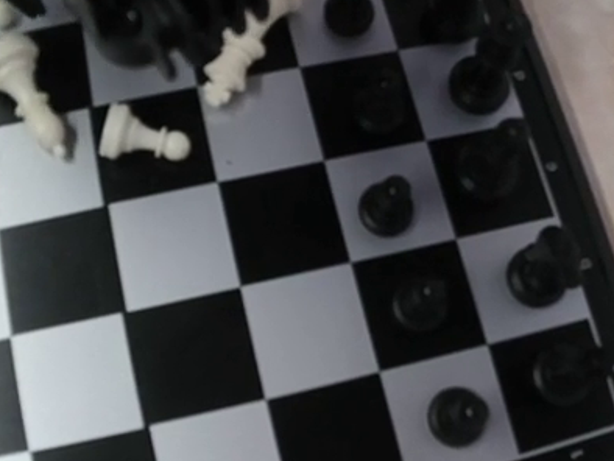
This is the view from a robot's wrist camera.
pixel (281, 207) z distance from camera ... 9 inches
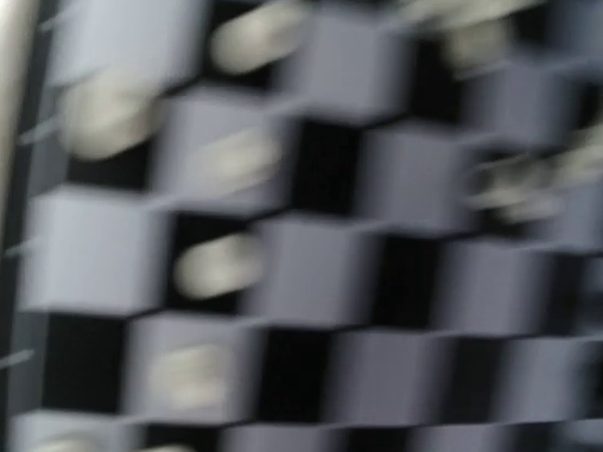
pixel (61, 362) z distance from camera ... 6 inches
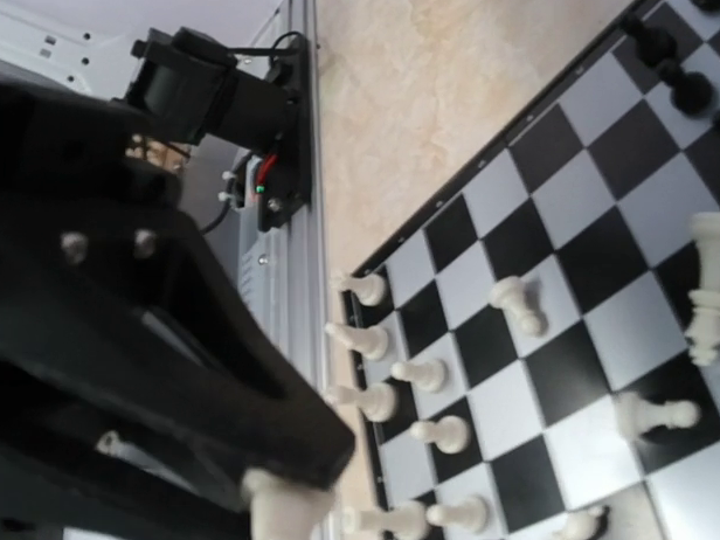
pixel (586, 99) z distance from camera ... 9 inches
